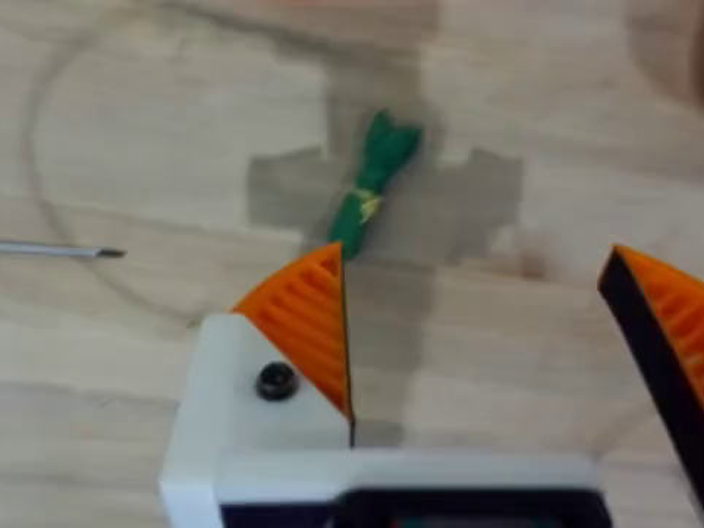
the green vegetable near (x=368, y=187) z-depth ... 360 mm
Euclidean the green vegetable near (x=368, y=187)–point (x=367, y=225) ... 33 mm
point (x=119, y=335) / point (x=502, y=301) distance ... 280 mm
estimated depth of point (x=540, y=150) ... 386 mm
point (x=367, y=225) depth value ... 382 mm
depth of point (x=502, y=301) ... 403 mm
point (x=382, y=311) distance from lens ... 395 mm
depth reading for point (x=277, y=25) ... 355 mm
